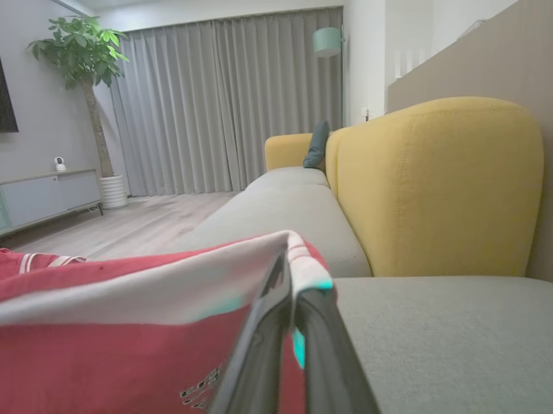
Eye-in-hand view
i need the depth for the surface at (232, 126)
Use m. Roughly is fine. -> Depth: 3.90 m.
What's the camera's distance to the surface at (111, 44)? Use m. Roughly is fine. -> Around 3.29 m.
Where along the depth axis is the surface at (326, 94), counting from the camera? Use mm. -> 3699 mm.
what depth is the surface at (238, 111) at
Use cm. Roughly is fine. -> I'd say 386 cm.
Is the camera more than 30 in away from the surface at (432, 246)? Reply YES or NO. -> NO
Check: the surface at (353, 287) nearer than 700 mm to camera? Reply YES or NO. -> YES
